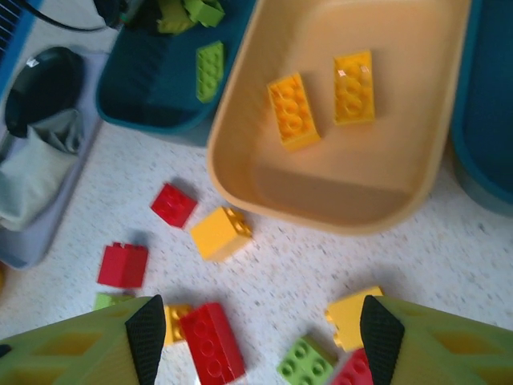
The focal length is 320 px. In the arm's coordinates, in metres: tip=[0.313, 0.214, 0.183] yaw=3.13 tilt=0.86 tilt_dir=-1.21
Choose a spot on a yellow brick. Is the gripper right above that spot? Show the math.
Yellow brick: pixel (223, 232)
Going straight down, the gripper lands at: (340, 305)
Gap right in the image ≈ -0.092 m
Gap up in the image ≈ 0.059 m
Image right, in the arm's axes = (cos(yaw), sin(yaw)) = (cos(3.13), sin(3.13)) = (-1.000, 0.012)
Image up, in the arm's axes = (-sin(yaw), cos(yaw)) = (-0.012, -1.000)
Move = gap right × image right + gap up × image up = -0.092 × (-1.000, 0.012) + 0.059 × (-0.012, -1.000) = (0.091, -0.060) m
Goal = tip + move = (0.313, 0.214) + (0.091, -0.060) = (0.404, 0.154) m
Distance to move = √(0.091² + (-0.060)²) = 0.109 m
Lined up (within 0.02 m)? 0.109 ≥ 0.02, so no
